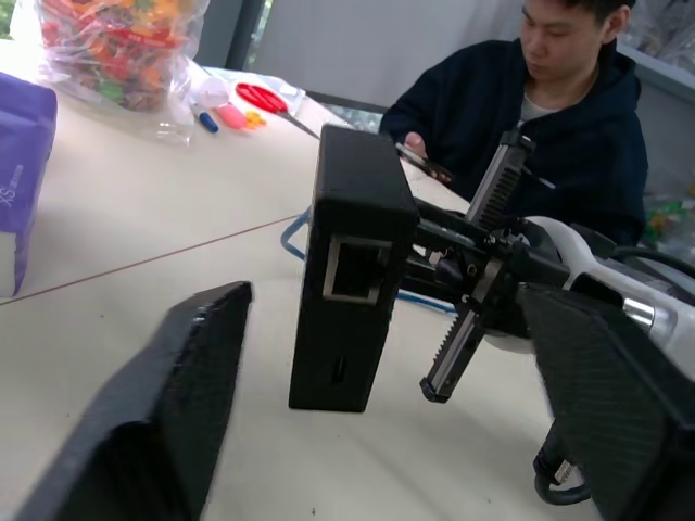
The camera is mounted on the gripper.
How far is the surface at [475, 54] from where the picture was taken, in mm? 895 mm.
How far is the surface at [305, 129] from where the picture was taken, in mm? 625 mm.
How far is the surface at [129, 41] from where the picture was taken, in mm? 368 mm.
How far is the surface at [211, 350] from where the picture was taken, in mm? 76 mm.
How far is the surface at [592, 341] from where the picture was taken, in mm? 74 mm.
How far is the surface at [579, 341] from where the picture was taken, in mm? 79 mm.
